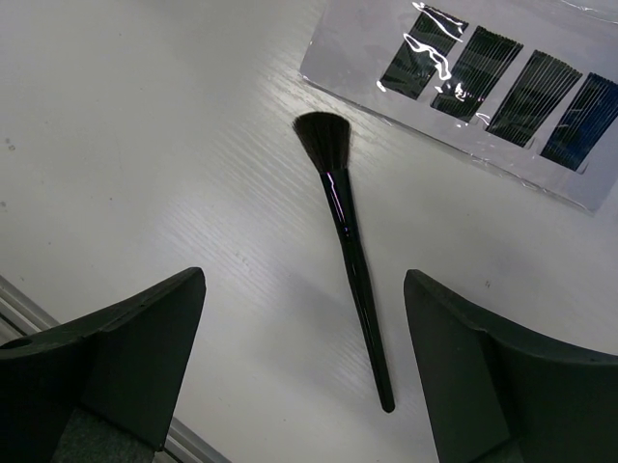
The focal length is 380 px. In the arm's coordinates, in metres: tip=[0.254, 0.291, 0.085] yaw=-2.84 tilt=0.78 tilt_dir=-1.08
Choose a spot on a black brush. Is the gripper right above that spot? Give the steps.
Black brush: pixel (348, 251)
Spot straight below the gripper: (330, 249)
Gap right in the picture ~ 0.010 m
Gap up in the picture ~ 0.000 m
Picture right, in the arm's axes = (cos(yaw), sin(yaw)) = (cos(-2.84), sin(-2.84)) = (-0.955, -0.297)
Picture up, in the arm's axes = (-sin(yaw), cos(yaw)) = (0.297, -0.955)
Move = gap right * picture right + gap up * picture up = 0.010 * (-0.955, -0.297) + 0.000 * (0.297, -0.955) = (-0.010, -0.003) m
Goal = tip + move = (0.254, 0.291) + (-0.010, -0.003) = (0.244, 0.288) m
Length of the move = sqrt((-0.010)**2 + (-0.003)**2) = 0.010 m
Lined up (within 0.02 m)? 0.010 < 0.02, so yes
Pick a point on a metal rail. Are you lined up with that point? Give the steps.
Metal rail: pixel (19, 299)
Spot straight below the gripper: (330, 249)
Gap right in the picture ~ -0.217 m
Gap up in the picture ~ -0.042 m
Picture right, in the arm's axes = (cos(yaw), sin(yaw)) = (cos(-2.84), sin(-2.84)) = (-0.955, -0.297)
Picture up, in the arm's axes = (-sin(yaw), cos(yaw)) = (0.297, -0.955)
Move = gap right * picture right + gap up * picture up = -0.217 * (-0.955, -0.297) + (-0.042) * (0.297, -0.955) = (0.195, 0.105) m
Goal = tip + move = (0.254, 0.291) + (0.195, 0.105) = (0.449, 0.396) m
Length of the move = sqrt(0.195**2 + 0.105**2) = 0.221 m
Lined up (within 0.02 m)? 0.221 >= 0.02, so no
